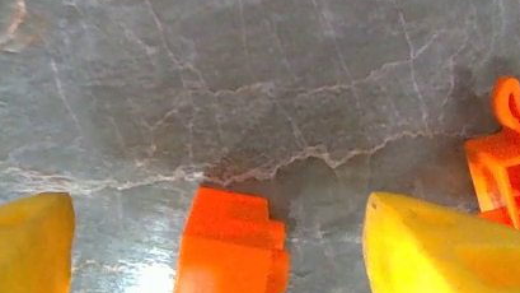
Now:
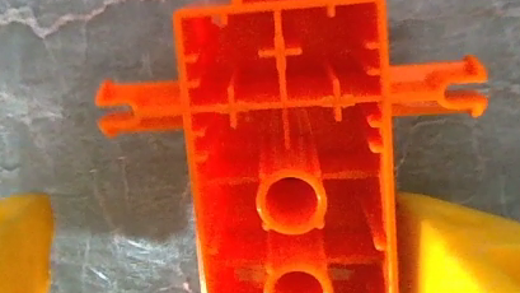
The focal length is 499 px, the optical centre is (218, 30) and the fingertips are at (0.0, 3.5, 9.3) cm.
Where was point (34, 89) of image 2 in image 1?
[326, 209]
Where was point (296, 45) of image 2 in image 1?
out of view
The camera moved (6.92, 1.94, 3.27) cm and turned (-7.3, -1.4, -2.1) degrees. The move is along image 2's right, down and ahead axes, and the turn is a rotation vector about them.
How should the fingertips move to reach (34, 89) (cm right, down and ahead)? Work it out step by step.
Same point in image 1: (326, 209)
Lens distortion: small
Corrected for the turn = (326, 209) rotated by (7.3, 1.4, 2.1) degrees = (329, 145)
Parallax in x = 329 - 34 = 295 px
Pixels from centre = 329 - 218 = 111 px
Depth = (focal length * move right - pixels from centre * move ahead) / parallax = (499 * 6.92 - 111 * 3.27) / 295 = (3453.08 - 362.97) / 295 = 3090.11 / 295 = 10.5 cm
Right of the camera = (x - centre x) * depth / focal length = (34 - 218) * 10.5 / 499 = -3.9 cm
Down from the camera = (y - centre y) * depth / focal length = (89 - 30) * 10.5 / 499 = 1.2 cm
From the fingertips = (right, down, depth) - fingertips = (-3.9, 1.2, 10.5) - (0.0, 3.5, 9.3) = (-3.9, -2.3, 1.2) cm
Between the fingers? no
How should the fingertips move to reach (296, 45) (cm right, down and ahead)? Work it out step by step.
Same point in image 1: out of view, so can't triangulate
Depth ≈ 8.1 cm
Right of the camera = (x - centre x) * depth / focal length = (296 - 218) * 8.1 / 499 = 1.3 cm
Down from the camera = (y - centre y) * depth / focal length = (45 - 30) * 8.1 / 499 = 0.2 cm
From the fingertips = (right, down, depth) - fingertips = (1.3, 0.2, 8.1) - (0.0, 3.5, 9.3) = (1.3, -3.3, -1.2) cm
Between the fingers? no
